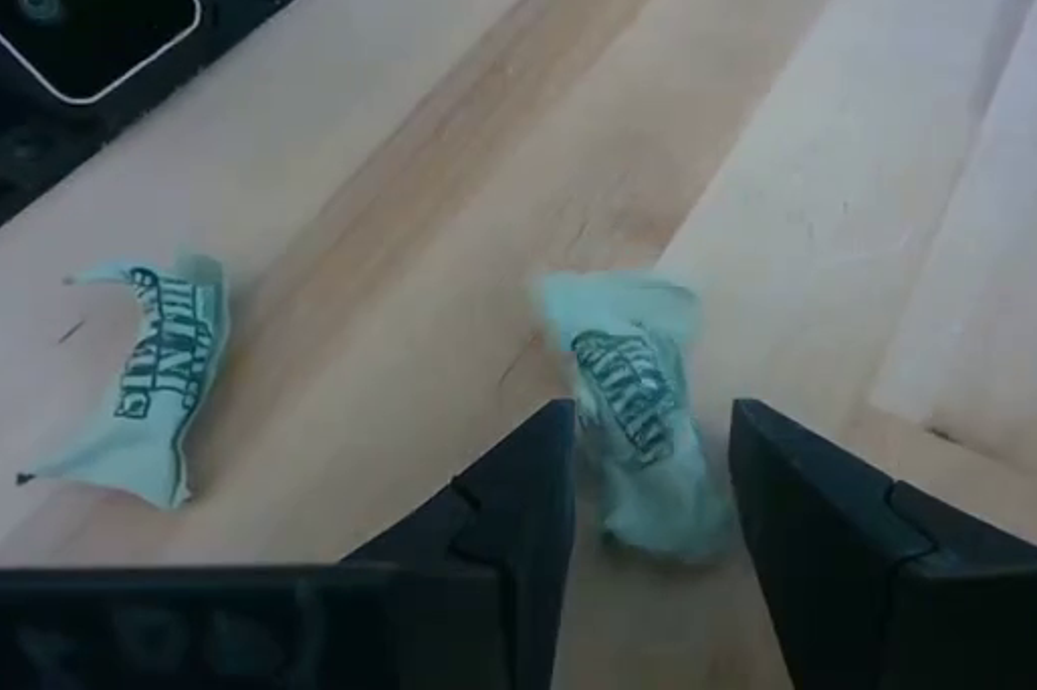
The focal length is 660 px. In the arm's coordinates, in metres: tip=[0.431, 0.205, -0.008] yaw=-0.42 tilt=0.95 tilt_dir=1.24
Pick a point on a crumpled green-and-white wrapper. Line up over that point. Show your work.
Crumpled green-and-white wrapper: pixel (640, 418)
Spot straight below the gripper: (668, 435)
Gap right in the picture ≈ -0.004 m
Gap up in the picture ≈ 0.002 m
Picture right, in the arm's axes = (cos(yaw), sin(yaw)) = (cos(-0.42), sin(-0.42)) = (0.913, -0.408)
Picture up, in the arm's axes = (-sin(yaw), cos(yaw)) = (0.408, 0.913)
Move = gap right × picture right + gap up × picture up = -0.004 × (0.913, -0.408) + 0.002 × (0.408, 0.913) = (-0.003, 0.003) m
Goal = tip + move = (0.431, 0.205) + (-0.003, 0.003) = (0.428, 0.208) m
Distance to move = √((-0.003)² + 0.003²) = 0.004 m
Lined up before moving (within 0.02 m)? 0.004 < 0.02, so yes
